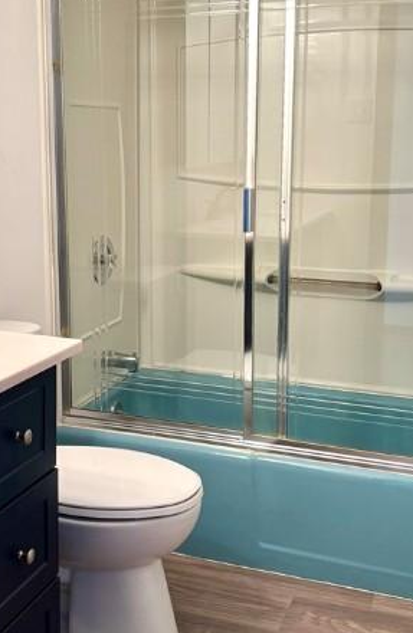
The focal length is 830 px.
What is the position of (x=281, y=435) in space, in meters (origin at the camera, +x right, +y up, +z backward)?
(0.25, -0.40, -2.85)

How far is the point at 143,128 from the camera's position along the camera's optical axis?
321 cm

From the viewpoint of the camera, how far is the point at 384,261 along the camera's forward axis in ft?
10.7

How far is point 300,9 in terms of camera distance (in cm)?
279

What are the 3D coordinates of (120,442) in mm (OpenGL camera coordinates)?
(-289, -419, -2798)

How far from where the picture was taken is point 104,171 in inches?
120

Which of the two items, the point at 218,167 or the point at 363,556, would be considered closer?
the point at 363,556

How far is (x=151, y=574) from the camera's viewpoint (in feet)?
6.98

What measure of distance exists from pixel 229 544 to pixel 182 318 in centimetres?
98

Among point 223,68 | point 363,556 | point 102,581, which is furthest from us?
point 223,68

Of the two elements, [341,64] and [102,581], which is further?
[341,64]

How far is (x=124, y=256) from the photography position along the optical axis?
317cm

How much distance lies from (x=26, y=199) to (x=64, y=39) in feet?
1.88

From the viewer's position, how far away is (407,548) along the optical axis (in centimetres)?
247

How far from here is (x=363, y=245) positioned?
3283mm

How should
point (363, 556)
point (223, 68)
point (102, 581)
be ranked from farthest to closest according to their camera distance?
point (223, 68), point (363, 556), point (102, 581)

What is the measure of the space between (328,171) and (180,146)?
579 millimetres

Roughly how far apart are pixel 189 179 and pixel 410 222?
0.86 metres

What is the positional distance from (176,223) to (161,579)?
1.50 metres

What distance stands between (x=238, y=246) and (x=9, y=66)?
113cm

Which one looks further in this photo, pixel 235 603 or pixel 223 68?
pixel 223 68

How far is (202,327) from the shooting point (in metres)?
3.32

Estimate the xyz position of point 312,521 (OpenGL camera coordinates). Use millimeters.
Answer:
(317, -612, -2561)
